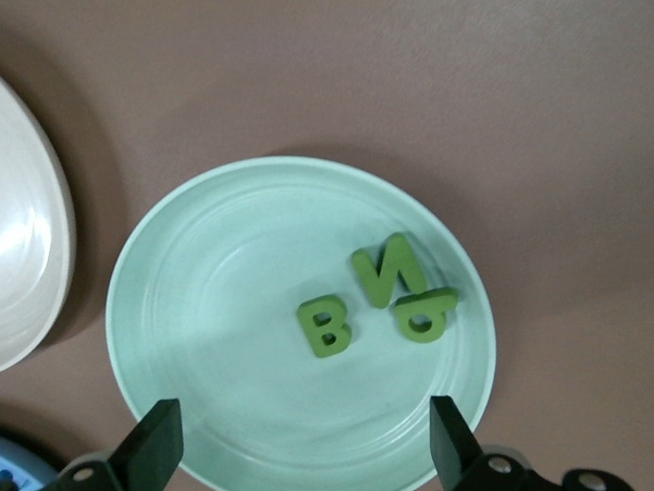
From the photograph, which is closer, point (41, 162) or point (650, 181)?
point (650, 181)

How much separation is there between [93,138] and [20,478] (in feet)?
0.74

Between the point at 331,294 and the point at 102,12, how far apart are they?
0.594 feet

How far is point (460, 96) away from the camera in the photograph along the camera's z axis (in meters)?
0.20

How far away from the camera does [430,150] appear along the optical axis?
205 millimetres

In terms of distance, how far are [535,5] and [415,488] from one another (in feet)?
0.79

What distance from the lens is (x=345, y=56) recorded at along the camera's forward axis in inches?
7.82

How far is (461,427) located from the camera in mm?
122

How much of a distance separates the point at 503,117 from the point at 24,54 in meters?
0.24

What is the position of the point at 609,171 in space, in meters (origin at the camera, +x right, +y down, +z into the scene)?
(0.135, -0.035, 0.197)

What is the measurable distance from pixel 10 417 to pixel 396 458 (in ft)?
0.85

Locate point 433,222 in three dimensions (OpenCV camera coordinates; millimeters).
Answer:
(47, -10, 185)

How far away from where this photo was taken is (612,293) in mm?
211

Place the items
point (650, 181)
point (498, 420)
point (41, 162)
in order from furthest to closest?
point (498, 420) > point (41, 162) > point (650, 181)

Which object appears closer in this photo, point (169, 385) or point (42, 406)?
point (169, 385)

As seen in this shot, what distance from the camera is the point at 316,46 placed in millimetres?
199

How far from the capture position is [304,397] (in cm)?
24.4

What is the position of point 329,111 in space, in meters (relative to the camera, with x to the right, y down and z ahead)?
(0.001, -0.065, 0.206)

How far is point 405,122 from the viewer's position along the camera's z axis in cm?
20.3

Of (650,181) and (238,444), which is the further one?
(238,444)

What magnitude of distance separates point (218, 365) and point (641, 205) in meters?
0.24

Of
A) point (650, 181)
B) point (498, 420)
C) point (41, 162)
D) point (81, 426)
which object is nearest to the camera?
point (650, 181)

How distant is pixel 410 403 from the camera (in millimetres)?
232
